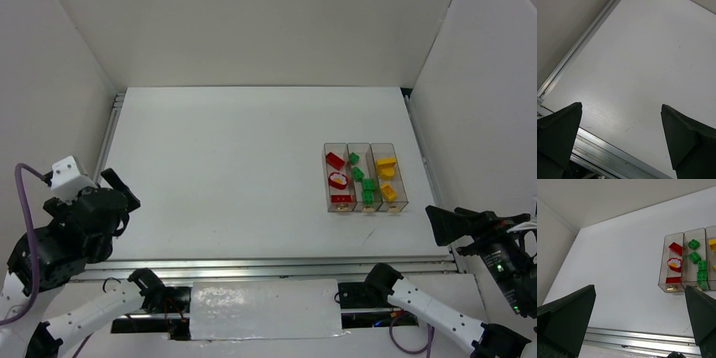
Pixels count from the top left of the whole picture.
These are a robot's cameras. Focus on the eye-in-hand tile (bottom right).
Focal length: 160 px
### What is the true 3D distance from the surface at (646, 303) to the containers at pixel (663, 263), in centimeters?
About 16.8 centimeters.

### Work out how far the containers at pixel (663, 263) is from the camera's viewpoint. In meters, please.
It's roughly 0.611 meters from the lens.

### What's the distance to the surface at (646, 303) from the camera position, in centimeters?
Looks like 58.7 centimeters.

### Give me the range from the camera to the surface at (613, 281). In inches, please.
Its depth is about 29.4 inches.

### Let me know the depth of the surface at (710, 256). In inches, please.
Somewhere near 21.3 inches.

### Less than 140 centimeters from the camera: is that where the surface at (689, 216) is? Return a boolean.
True

